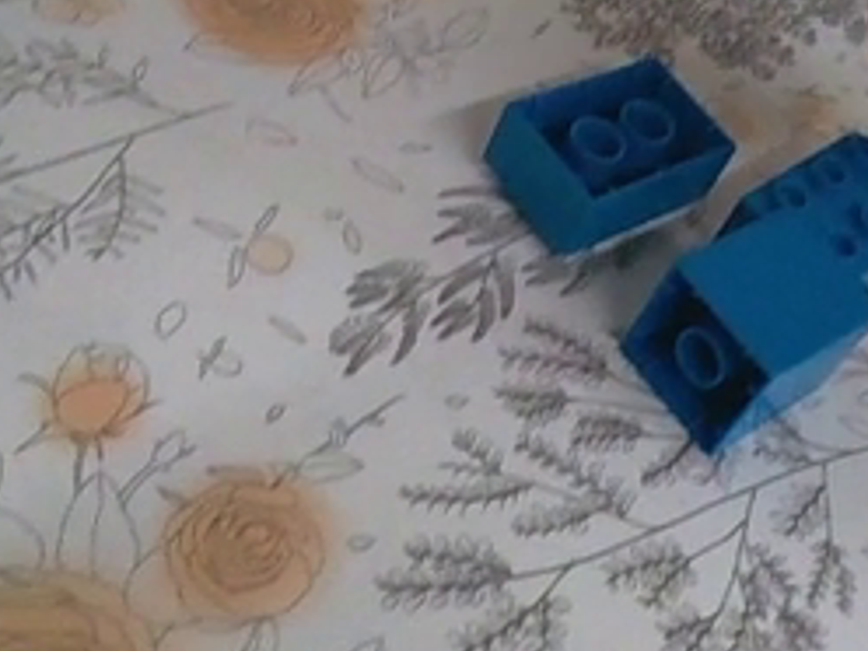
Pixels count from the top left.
The small blue plastic brick located at (607, 152), length end to end, in mm? 52
For a two-finger grasp, how wide is the small blue plastic brick located at (607, 152), in mm? 36
